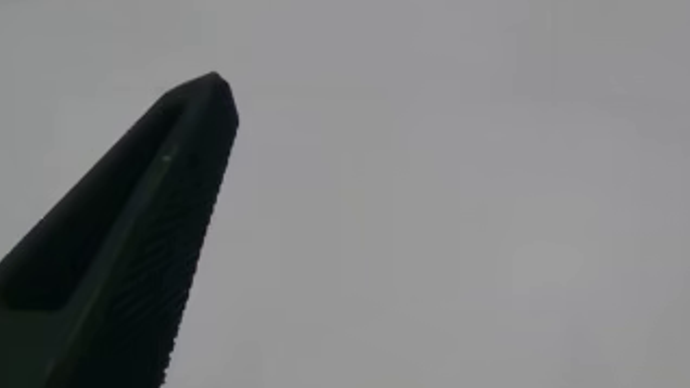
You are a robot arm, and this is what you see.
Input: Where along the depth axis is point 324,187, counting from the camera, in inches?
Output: The camera is 11.8 inches from point 324,187.
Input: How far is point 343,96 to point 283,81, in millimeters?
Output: My estimate is 31 millimeters.
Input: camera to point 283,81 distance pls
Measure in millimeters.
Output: Maybe 344 millimeters.
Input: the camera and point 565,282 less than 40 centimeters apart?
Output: Yes.
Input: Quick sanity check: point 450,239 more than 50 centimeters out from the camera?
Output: No.
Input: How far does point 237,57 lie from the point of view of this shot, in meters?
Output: 0.357 meters or so.
